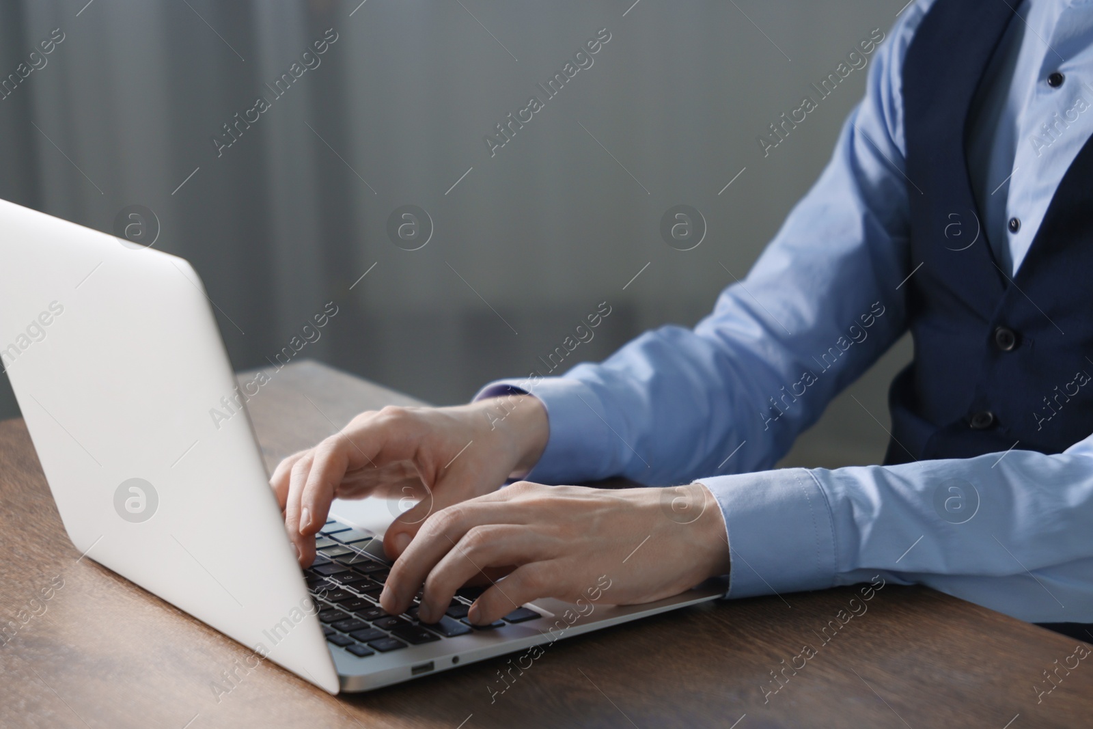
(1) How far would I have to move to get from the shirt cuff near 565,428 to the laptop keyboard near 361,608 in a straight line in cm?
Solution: 23.7 cm.
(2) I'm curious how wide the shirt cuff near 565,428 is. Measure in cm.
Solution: 6.6 cm.
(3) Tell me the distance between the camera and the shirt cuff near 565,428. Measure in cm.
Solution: 87.5 cm.
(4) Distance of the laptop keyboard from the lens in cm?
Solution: 67.4 cm.
